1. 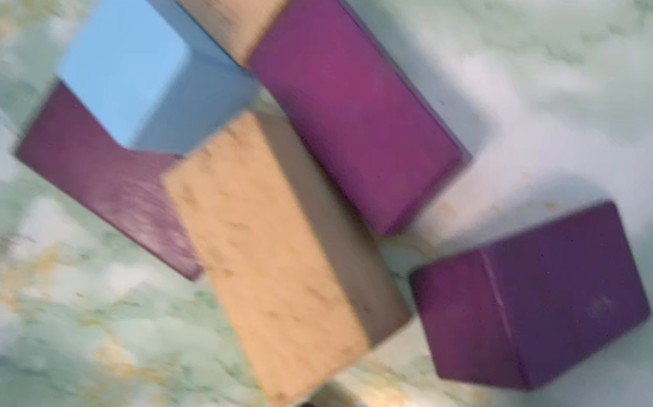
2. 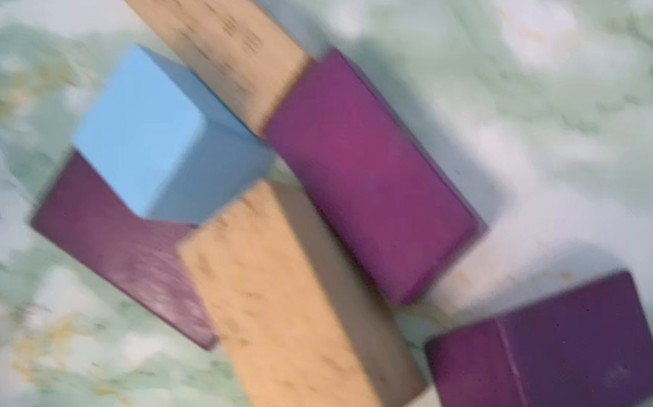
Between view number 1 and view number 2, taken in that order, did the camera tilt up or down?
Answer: Up.
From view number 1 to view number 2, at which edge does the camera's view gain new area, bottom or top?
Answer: Top.
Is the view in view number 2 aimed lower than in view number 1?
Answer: No.
